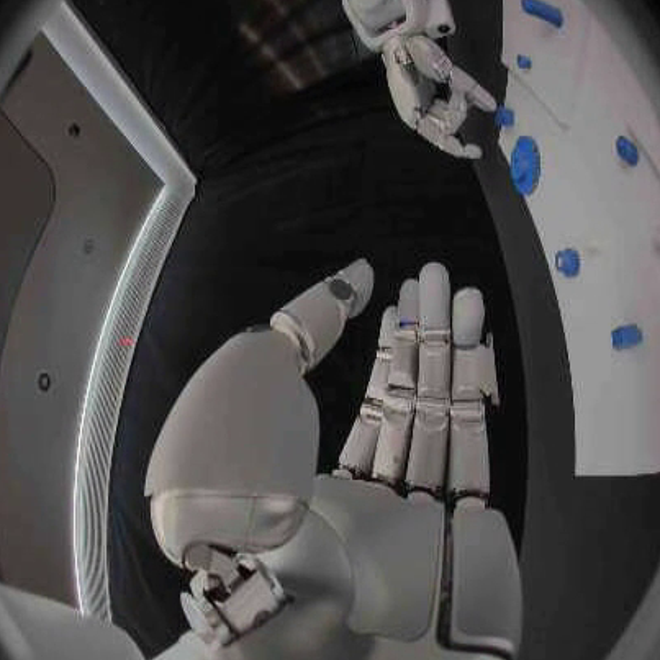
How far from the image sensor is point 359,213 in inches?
30.69

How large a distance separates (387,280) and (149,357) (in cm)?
115.0

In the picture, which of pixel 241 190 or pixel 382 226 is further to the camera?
pixel 241 190

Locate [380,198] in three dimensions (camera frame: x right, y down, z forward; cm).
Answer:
(18.7, -39.0, 77.0)

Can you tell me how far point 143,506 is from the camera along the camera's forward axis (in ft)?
2.086

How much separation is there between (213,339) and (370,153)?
0.922 m

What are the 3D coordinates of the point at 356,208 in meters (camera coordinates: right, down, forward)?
(0.098, -0.363, 0.792)

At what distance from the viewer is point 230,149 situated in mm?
1251

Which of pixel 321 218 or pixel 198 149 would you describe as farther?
pixel 198 149

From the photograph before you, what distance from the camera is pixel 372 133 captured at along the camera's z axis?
936 millimetres

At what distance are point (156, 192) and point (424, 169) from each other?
63.14 inches

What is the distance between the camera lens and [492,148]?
308mm

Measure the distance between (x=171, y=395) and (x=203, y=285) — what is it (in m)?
0.424

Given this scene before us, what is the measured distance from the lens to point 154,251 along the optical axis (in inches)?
45.44

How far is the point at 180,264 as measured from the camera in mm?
1099

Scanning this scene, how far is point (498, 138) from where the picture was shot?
0.270 metres

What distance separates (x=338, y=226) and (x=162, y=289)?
1054mm

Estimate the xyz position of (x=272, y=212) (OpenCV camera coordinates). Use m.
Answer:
(-0.258, -0.433, 0.953)

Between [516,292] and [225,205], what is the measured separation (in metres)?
1.346

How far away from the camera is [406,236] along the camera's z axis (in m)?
0.676
